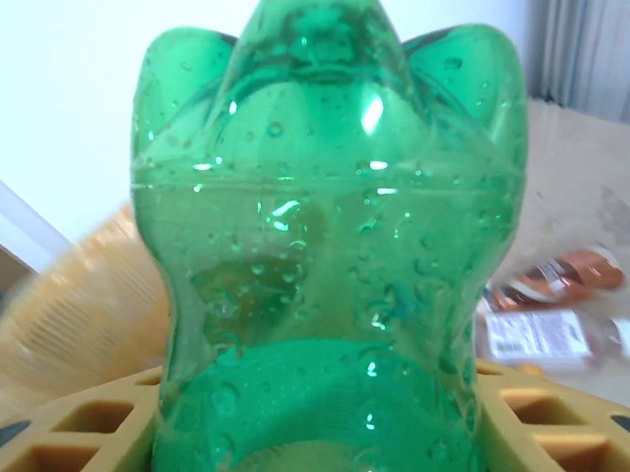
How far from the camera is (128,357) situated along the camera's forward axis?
0.399 metres

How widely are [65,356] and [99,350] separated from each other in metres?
0.036

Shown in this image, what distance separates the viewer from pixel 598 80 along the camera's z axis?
2.340 ft

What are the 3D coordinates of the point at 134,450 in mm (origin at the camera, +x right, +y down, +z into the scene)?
(-26, 32, 56)

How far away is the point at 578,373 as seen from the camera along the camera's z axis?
0.420 m

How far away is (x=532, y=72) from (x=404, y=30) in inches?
14.22

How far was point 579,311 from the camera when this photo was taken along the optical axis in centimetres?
42.7

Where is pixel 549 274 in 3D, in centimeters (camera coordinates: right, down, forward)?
(28.1, 4.9, 44.8)

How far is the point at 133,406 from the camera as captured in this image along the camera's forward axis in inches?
2.74

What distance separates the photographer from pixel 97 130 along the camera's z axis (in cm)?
50.1

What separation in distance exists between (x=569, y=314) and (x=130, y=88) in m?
0.597

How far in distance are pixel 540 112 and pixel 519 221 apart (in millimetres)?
296

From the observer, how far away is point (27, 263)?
0.541 meters

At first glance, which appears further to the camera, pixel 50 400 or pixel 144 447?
pixel 50 400

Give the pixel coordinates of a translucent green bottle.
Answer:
[325, 246]

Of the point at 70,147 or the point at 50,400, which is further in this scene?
the point at 70,147

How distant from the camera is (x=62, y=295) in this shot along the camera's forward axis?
13.53 inches
